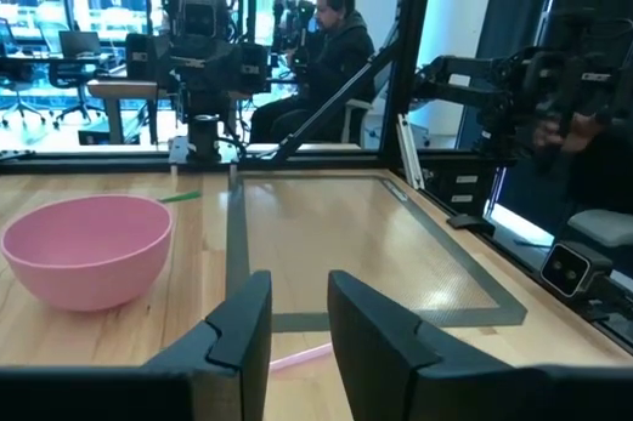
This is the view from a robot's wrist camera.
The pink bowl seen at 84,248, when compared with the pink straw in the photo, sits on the left.
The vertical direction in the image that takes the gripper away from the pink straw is up.
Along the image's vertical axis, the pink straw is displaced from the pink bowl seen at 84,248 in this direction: down.
